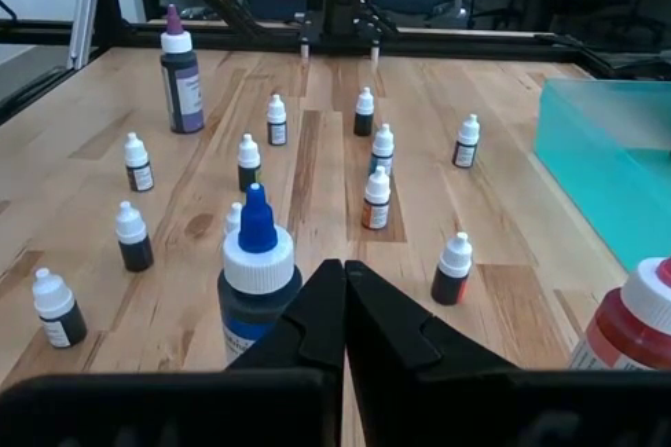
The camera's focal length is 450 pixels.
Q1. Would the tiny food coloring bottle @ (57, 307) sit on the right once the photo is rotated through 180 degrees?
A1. yes

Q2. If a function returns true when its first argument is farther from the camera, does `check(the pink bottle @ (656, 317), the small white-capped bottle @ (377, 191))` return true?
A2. no

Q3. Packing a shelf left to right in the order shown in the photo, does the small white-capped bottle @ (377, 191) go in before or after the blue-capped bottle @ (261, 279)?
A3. after

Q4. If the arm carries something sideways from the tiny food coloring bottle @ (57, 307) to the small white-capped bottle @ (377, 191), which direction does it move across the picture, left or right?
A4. right

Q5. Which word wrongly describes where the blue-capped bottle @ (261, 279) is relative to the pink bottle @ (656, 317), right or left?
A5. right

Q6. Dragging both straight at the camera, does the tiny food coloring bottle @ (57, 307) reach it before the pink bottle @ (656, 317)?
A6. no

